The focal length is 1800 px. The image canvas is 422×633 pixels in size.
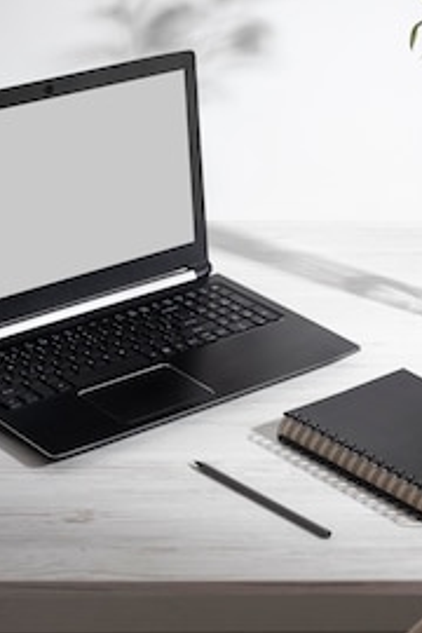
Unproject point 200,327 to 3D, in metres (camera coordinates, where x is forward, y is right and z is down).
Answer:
(1.86, -0.01, 0.01)

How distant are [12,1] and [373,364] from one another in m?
0.63

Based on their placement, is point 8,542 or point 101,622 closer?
point 8,542

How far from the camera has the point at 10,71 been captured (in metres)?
2.11

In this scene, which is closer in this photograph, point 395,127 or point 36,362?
point 36,362

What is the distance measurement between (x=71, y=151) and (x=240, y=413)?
1.16 feet

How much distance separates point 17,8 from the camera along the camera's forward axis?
2.08 m

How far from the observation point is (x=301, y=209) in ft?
7.19

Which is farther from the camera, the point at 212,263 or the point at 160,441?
the point at 212,263

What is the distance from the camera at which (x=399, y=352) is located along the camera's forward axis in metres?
1.83

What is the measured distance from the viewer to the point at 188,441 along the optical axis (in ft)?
5.47

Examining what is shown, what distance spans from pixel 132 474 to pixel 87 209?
39 centimetres

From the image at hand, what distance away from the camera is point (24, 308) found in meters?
1.87

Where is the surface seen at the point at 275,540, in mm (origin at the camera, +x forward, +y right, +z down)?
(1514, 54, 185)

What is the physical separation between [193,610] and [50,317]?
0.49 meters

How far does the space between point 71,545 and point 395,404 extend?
1.18 feet

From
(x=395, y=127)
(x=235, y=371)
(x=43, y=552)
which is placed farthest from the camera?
(x=395, y=127)

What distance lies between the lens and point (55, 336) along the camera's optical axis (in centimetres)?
184

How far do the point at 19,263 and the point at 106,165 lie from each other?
0.47ft

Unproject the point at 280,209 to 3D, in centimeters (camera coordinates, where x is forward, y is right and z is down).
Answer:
(219, 8, -13)

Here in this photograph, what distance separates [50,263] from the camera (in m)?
1.88

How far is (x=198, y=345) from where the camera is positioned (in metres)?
1.82

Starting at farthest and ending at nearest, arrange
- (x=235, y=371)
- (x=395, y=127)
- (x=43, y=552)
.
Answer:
(x=395, y=127)
(x=235, y=371)
(x=43, y=552)
